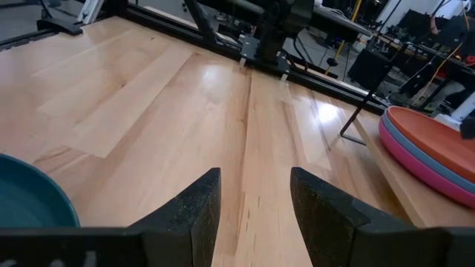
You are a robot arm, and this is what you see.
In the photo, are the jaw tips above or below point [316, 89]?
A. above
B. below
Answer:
B.
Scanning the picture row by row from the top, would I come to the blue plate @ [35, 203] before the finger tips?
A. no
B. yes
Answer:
A.
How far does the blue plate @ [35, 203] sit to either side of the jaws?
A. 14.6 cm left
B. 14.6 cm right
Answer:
A.
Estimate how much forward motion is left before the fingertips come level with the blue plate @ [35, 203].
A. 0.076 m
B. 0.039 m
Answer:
B.
